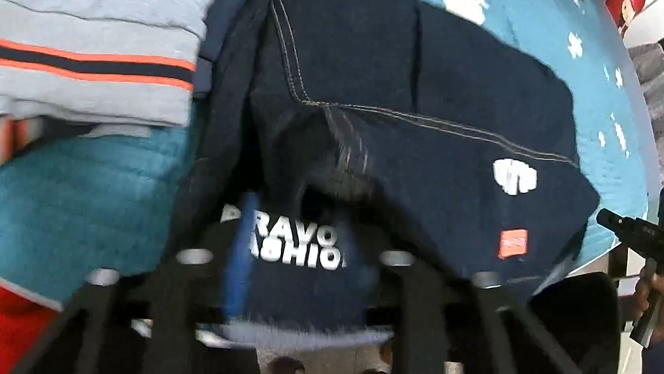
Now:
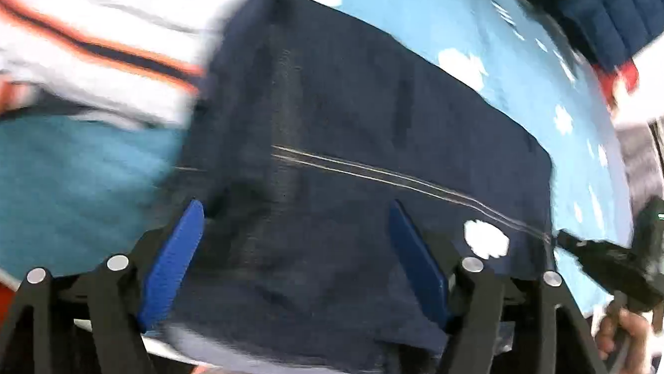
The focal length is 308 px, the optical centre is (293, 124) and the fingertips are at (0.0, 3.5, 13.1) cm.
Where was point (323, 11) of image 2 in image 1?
out of view
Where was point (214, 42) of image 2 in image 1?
[208, 32]
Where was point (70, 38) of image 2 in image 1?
[63, 62]
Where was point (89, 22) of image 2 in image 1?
[78, 41]
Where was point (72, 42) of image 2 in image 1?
[65, 66]
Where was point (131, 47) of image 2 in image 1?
[125, 54]
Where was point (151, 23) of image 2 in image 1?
[139, 27]
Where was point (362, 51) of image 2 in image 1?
[366, 6]
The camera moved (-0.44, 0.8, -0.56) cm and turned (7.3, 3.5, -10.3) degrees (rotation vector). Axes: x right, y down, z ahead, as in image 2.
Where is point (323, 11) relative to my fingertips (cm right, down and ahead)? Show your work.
Match in image 1: out of view, so can't triangulate
Depth by eye ≈ 24.8 cm
Right of the camera ≈ 2.5 cm
Down from the camera ≈ -9.5 cm
Offset = (right, down, depth) − fingertips = (2.5, -9.5, 24.8) − (0.0, 3.5, 13.1) = (2.5, -13.0, 11.7) cm
Between the fingers? no
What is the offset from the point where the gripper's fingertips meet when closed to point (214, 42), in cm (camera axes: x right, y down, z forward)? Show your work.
Match in image 1: (208, 32)
Lens distortion: too large to triangulate
Depth by eye ≈ 19.0 cm
Right of the camera ≈ -5.1 cm
Down from the camera ≈ -5.3 cm
Offset = (right, down, depth) − fingertips = (-5.1, -5.3, 19.0) − (0.0, 3.5, 13.1) = (-5.1, -8.8, 5.9) cm
Between the fingers? no
